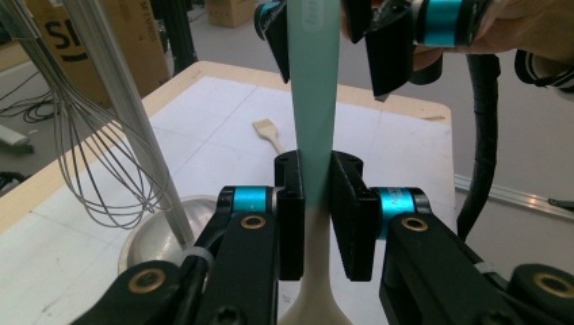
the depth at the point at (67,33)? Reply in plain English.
The point at (67,33) is at a depth of 137.5 cm.
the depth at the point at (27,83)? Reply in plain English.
The point at (27,83) is at a depth of 189.5 cm.
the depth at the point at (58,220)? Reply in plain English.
The point at (58,220) is at a depth of 35.6 cm.
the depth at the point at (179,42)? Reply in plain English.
The point at (179,42) is at a depth of 131.0 cm.
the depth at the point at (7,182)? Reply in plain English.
The point at (7,182) is at a depth of 120.2 cm.
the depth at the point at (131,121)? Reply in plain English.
The point at (131,121) is at a depth of 21.0 cm.
